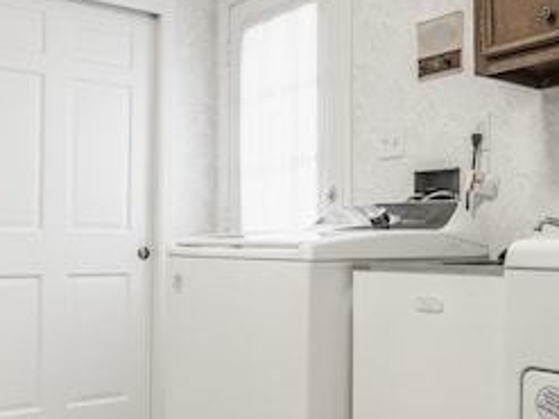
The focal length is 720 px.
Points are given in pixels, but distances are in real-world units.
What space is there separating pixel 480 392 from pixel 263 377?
0.59m

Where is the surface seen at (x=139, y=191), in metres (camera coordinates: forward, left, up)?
(3.38, 0.65, 0.08)

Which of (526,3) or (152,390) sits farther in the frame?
(152,390)

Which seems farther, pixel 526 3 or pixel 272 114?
pixel 272 114

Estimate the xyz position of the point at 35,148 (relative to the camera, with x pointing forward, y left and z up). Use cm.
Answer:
(310, 104, 25)

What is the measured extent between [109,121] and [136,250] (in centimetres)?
60

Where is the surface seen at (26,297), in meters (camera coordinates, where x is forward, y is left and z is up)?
(3.06, 1.08, -0.38)

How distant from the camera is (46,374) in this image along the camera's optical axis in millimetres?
3092

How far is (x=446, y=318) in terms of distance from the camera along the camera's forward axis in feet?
4.84

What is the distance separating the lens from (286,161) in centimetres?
311

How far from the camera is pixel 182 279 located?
2144 millimetres

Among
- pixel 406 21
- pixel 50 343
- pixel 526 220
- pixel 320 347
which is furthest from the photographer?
pixel 50 343

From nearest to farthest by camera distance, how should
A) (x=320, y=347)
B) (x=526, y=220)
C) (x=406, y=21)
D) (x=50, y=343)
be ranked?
(x=320, y=347)
(x=526, y=220)
(x=406, y=21)
(x=50, y=343)

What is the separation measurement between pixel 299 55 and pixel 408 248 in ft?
4.63

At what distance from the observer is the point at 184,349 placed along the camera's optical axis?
2113 millimetres

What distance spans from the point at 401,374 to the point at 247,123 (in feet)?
6.57

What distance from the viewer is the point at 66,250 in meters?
3.16

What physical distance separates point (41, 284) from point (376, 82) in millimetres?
1650

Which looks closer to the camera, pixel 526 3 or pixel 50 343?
pixel 526 3

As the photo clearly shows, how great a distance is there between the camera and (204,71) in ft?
11.6

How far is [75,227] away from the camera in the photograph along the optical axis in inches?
126

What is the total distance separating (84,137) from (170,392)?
1478 mm

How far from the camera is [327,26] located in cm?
286
